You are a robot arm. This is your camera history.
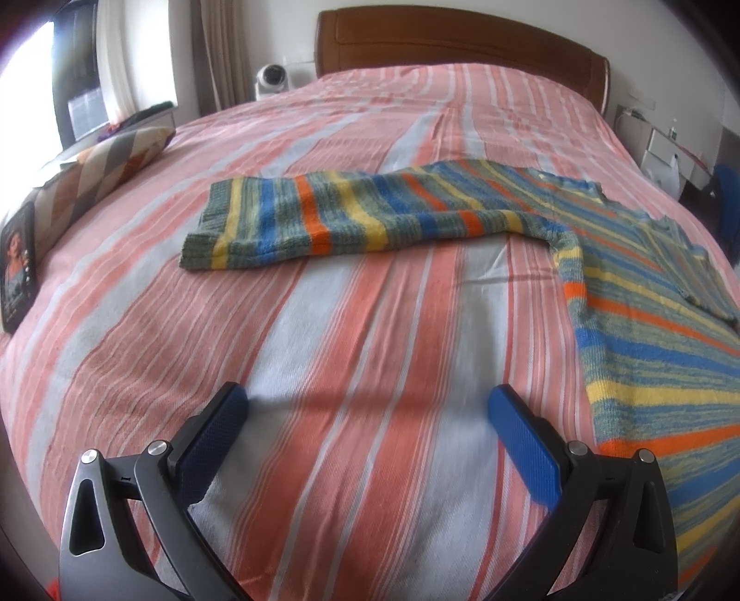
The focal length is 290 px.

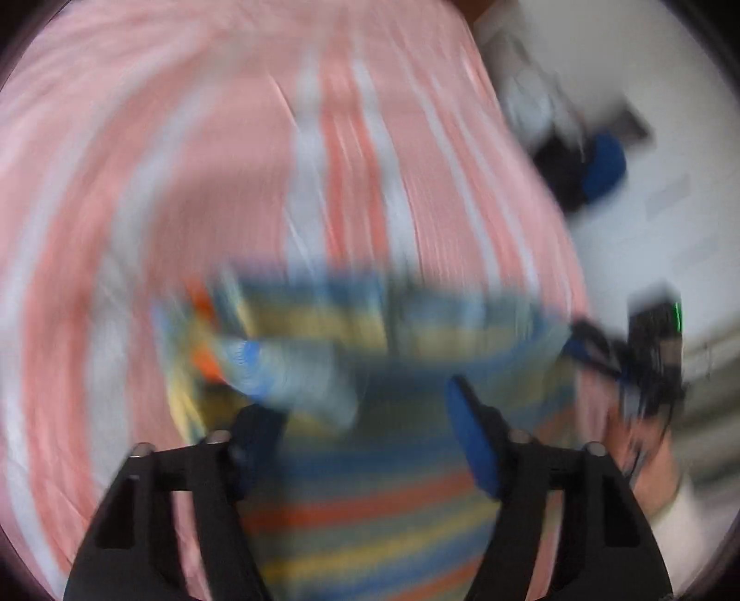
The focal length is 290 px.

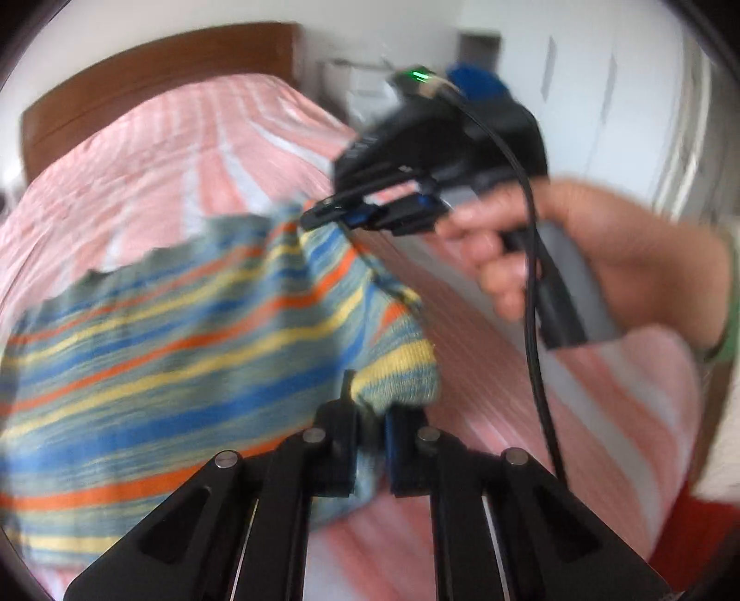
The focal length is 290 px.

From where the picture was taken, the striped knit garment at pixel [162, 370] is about 13 cm away.
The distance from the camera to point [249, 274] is 19 cm.
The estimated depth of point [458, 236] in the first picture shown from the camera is 15 cm.
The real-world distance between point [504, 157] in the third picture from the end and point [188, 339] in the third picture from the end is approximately 36 cm.
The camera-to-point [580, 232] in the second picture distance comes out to 159 cm.
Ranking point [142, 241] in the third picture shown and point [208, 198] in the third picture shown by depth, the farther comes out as point [208, 198] in the third picture shown.
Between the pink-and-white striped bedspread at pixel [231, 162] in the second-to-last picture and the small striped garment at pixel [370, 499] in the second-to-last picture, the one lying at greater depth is the pink-and-white striped bedspread.
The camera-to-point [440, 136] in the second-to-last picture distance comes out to 35 cm.
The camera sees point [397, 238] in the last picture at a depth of 26 cm.
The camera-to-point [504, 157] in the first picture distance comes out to 28 cm.
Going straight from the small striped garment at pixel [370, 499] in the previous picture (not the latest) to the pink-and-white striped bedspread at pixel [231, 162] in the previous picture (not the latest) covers 24 cm.
